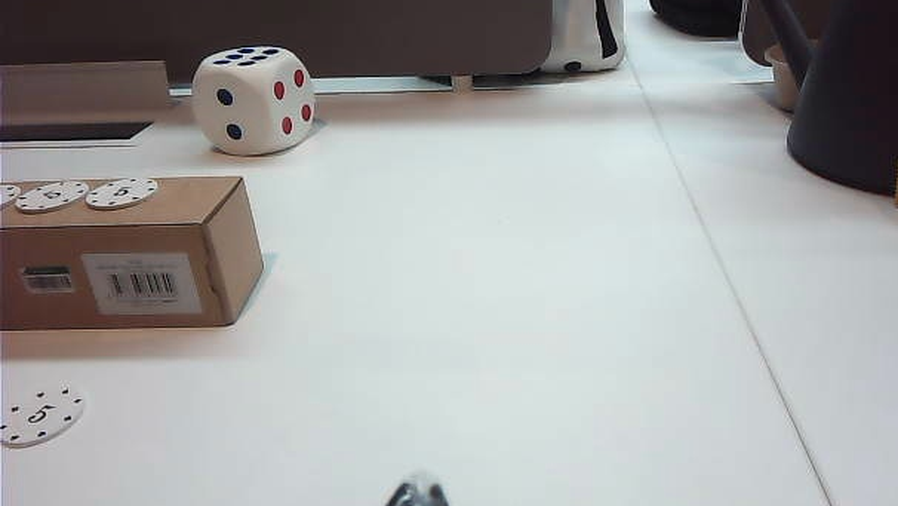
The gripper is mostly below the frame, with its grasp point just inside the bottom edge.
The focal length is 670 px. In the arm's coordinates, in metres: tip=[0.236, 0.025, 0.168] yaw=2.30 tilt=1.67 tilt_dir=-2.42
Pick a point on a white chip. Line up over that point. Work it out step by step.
White chip: at (40, 417)
Where the gripper would land: below the image
Offset right in the image ≈ -0.218 m
Offset up in the image ≈ 0.181 m
Image right, in the arm's axes = (cos(yaw), sin(yaw)) = (cos(2.30), sin(2.30)) = (-0.666, 0.746)
Image up, in the arm's axes = (-sin(yaw), cos(yaw)) = (-0.746, -0.666)
Move = offset right * image right + offset up * image up = -0.218 * (-0.666, 0.746) + 0.181 * (-0.746, -0.666) = (0.010, -0.283) m
New position = tip + move = (0.236, 0.025) + (0.010, -0.283) = (0.246, -0.258) m
Distance to move = sqrt(0.010^2 + (-0.283)^2) = 0.283 m
Lined up to begin with (within 0.02 m)? 0.283 >= 0.02, so no
